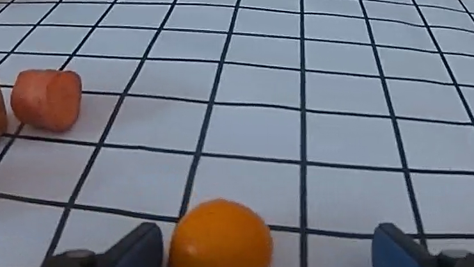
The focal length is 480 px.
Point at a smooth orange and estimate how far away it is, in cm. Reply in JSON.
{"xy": [219, 257], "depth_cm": 12.7}
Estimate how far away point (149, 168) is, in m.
0.21
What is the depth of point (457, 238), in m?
0.18
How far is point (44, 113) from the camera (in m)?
0.21
